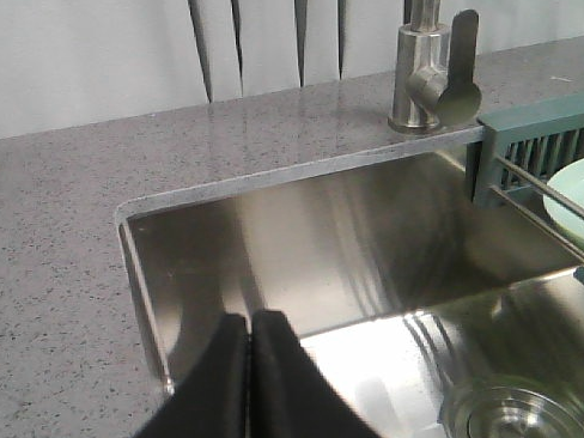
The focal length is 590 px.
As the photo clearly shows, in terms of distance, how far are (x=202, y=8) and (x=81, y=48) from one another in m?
0.13

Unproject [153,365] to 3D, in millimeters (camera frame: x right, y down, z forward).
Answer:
(-81, 86, 345)

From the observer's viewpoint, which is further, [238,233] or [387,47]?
[387,47]

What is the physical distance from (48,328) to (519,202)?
44.8cm

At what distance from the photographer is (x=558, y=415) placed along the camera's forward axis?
0.55 metres

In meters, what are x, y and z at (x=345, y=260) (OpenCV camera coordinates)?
(0.052, 0.041, 0.595)

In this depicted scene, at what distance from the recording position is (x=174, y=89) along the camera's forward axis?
25.28 inches

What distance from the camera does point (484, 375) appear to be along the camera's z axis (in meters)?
0.59

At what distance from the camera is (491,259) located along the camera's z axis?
0.65 metres

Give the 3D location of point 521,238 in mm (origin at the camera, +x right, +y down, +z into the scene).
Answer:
(236, 20, 638)

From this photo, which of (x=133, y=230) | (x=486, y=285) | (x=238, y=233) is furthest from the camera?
(x=486, y=285)

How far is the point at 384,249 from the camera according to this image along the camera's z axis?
0.61m

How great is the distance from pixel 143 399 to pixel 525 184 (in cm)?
44.7

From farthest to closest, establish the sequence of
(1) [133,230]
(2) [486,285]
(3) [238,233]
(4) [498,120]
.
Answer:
(2) [486,285], (4) [498,120], (3) [238,233], (1) [133,230]

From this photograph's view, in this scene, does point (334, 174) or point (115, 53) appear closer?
point (334, 174)

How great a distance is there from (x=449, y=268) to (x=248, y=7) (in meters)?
0.35

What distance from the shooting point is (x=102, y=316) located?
1.230 ft

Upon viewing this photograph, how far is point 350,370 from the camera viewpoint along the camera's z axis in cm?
58.8

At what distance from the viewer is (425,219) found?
0.60 metres

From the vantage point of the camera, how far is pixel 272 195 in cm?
53.0

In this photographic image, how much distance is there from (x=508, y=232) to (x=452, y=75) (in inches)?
8.23

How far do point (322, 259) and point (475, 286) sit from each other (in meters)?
0.19
